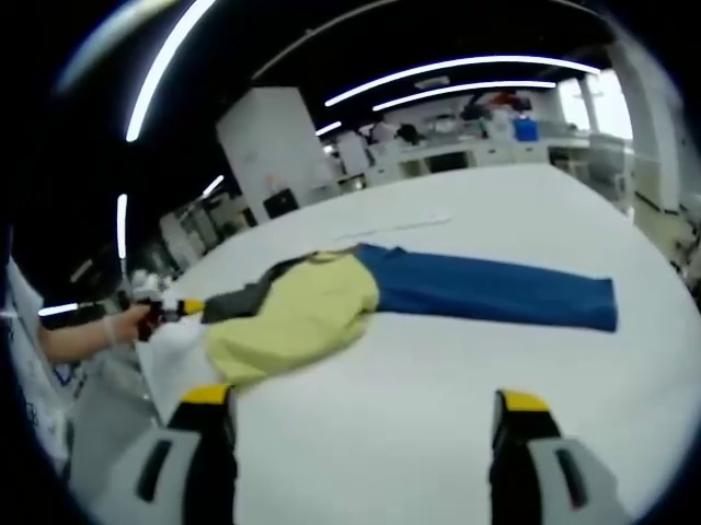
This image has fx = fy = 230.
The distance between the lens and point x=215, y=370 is 299 mm.
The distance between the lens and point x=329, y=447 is 158 mm.
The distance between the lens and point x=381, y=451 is 144 mm.
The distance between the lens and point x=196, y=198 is 4238 mm.
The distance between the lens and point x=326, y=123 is 4351 mm.
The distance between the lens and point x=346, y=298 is 324 mm.
